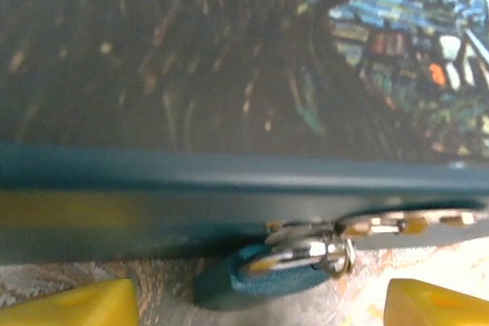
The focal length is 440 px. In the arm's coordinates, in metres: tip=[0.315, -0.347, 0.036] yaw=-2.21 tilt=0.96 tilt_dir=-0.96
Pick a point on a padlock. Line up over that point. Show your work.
Padlock: pixel (247, 279)
Spot straight below the gripper: (260, 303)
Gap right in the image ≈ -0.008 m
Gap up in the image ≈ 0.003 m
Image right, in the arm's axes = (cos(yaw), sin(yaw)) = (cos(-2.21), sin(-2.21)) = (-0.597, -0.803)
Image up, in the arm's axes = (-sin(yaw), cos(yaw)) = (0.803, -0.597)
Move = gap right × image right + gap up × image up = -0.008 × (-0.597, -0.803) + 0.003 × (0.803, -0.597) = (0.007, 0.005) m
Goal = tip + move = (0.315, -0.347) + (0.007, 0.005) = (0.322, -0.342) m
Distance to move = √(0.007² + 0.005²) = 0.009 m
Lined up to begin with (within 0.02 m)? 0.009 < 0.02, so yes
